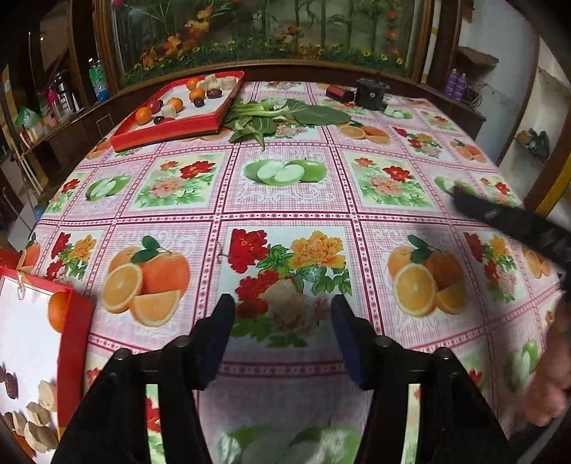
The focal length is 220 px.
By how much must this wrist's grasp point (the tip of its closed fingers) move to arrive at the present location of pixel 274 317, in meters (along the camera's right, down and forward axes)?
(-0.005, 0.015, 0.008)

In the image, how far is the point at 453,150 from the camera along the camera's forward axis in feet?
0.959

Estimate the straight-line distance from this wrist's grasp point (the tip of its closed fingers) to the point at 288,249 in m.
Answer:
0.049

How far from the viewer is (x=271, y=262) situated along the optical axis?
163mm

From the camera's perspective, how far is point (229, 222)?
0.185 meters

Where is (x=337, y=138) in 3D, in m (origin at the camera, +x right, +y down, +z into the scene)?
(0.076, -0.143, 0.275)

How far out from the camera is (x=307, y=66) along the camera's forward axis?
85.4cm

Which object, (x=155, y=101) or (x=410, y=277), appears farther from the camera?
(x=155, y=101)

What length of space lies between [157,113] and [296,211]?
39.0 centimetres

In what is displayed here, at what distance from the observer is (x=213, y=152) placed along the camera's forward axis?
253 millimetres

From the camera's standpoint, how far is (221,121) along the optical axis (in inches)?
11.02

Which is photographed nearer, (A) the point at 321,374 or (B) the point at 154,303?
(A) the point at 321,374

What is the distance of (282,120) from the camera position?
12.20 inches

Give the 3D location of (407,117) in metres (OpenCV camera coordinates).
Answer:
(0.266, -0.265, 0.362)

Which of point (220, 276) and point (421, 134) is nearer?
point (220, 276)

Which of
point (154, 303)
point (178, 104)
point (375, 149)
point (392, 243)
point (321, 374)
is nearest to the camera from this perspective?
point (321, 374)

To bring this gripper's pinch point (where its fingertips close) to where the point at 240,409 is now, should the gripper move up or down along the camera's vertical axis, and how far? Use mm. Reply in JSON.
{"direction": "down", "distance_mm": 66}

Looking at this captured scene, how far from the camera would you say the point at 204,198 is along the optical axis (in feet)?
0.661

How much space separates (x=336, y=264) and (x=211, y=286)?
94mm

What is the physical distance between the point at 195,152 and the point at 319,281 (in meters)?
0.225

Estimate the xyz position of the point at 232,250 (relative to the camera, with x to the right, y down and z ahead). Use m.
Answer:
(-0.039, 0.007, 0.169)

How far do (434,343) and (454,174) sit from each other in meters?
0.269

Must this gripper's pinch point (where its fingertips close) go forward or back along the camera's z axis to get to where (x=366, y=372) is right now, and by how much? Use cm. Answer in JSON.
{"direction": "back", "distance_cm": 6.6}

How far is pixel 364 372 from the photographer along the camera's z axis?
0.065m

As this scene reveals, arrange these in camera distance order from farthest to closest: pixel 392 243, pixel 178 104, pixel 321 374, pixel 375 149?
pixel 178 104 > pixel 375 149 > pixel 392 243 > pixel 321 374

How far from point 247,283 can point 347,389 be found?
0.100 metres

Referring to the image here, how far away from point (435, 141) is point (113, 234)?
515 millimetres
